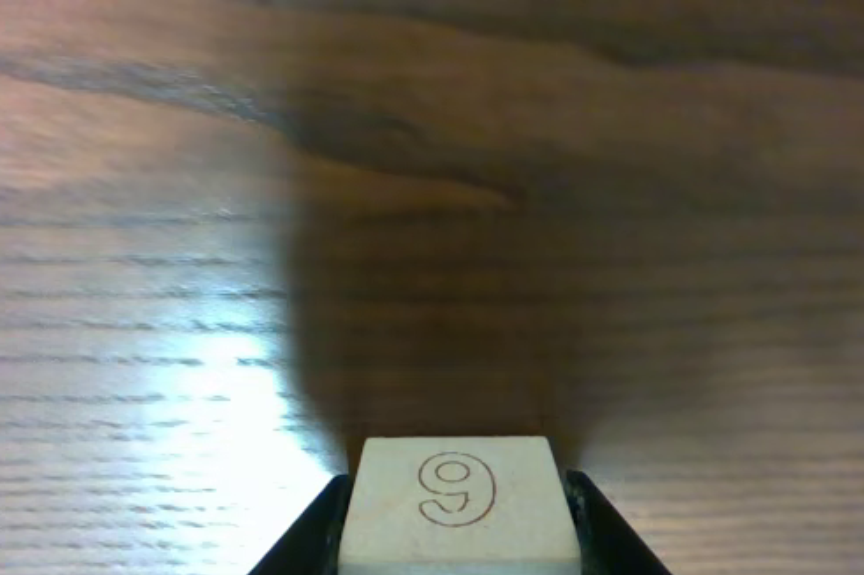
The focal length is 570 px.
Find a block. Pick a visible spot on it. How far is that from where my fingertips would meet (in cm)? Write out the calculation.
Where the fingertips would meet: pixel (449, 523), depth ~ 9.5 cm
Block: pixel (458, 551), depth ~ 7.2 cm
Forward = object depth - fingertip depth = 7.2 - 9.5 = -2.3 cm
Right of the fingertips ~ 0.1 cm
Down from the fingertips ~ -0.5 cm
Straight-line distance = sqrt(forward**2 + right**2 + down**2) = sqrt((-2.3)**2 + 0.1**2 + (-0.5)**2) = 2.4 cm
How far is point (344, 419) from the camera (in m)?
0.10
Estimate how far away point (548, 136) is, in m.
0.08
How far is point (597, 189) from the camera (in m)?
0.09
